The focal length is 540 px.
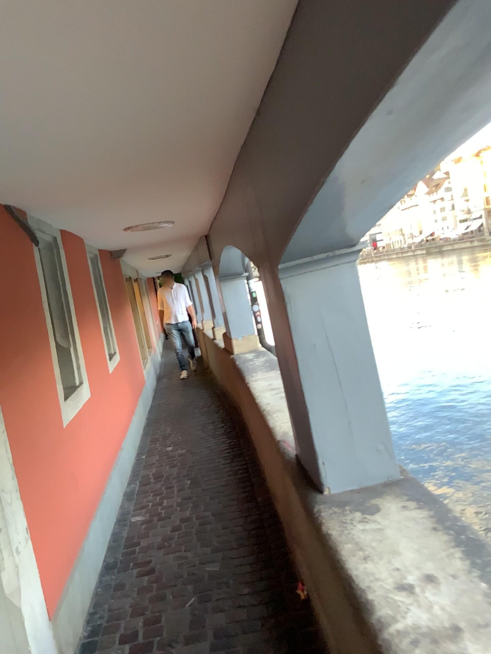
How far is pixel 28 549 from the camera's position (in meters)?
2.02

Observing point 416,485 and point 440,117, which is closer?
point 440,117

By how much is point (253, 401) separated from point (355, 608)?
8.69ft

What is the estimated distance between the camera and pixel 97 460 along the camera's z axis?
3.61m

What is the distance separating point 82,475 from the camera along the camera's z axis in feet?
10.2

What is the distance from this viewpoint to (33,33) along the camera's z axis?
976mm

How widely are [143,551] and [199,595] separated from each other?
2.12ft

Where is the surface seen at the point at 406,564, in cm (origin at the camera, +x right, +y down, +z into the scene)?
(43, 66, 145)

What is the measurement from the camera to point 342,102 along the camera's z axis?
885 mm

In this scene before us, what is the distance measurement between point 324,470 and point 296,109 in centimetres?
132

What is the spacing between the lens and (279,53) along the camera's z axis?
123 cm

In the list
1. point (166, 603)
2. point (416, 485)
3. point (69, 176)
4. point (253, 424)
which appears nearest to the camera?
point (416, 485)

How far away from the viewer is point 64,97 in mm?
1291

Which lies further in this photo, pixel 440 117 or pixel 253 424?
pixel 253 424

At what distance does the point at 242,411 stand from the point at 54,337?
1.60 meters

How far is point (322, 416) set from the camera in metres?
2.02

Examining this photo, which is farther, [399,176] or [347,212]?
[347,212]

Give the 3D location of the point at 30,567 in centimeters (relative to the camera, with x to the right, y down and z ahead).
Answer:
(-79, 92, 201)

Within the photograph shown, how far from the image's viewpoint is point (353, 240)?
1794 mm

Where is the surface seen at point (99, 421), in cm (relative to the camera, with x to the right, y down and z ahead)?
(-103, 73, 387)

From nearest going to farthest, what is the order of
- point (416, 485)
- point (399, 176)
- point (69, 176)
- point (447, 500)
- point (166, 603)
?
point (399, 176) < point (447, 500) < point (416, 485) < point (69, 176) < point (166, 603)

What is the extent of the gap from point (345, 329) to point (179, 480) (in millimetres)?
2756

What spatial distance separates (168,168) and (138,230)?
2.07 meters
